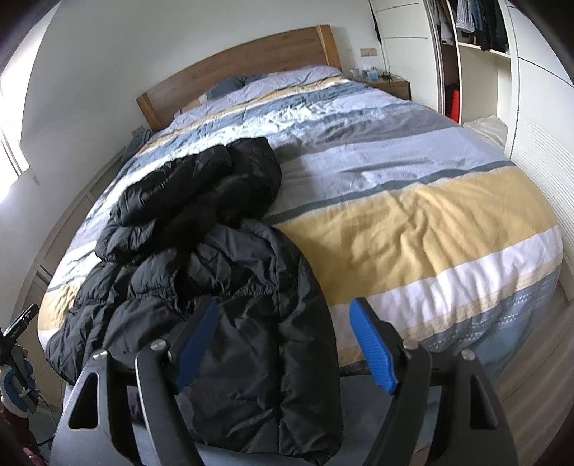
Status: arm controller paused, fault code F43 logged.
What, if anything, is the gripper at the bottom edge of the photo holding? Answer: The gripper does not appear to be holding anything.
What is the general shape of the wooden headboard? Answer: A long, flat rectangle
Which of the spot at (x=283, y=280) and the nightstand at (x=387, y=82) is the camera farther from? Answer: the nightstand at (x=387, y=82)
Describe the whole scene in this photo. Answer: A bedroom is seen from above the foot of a bed covered with a quilt in blue, white and yellow bands. Dark clothing is spread over the left part of the bed, and black gripper fingers reach in from the bottom edge. A wooden headboard stands against a pale wall, and an open wardrobe with hanging clothes is at the upper right.
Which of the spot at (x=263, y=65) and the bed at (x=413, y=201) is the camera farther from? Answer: the spot at (x=263, y=65)
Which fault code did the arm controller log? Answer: The arm controller logged fault code F43.
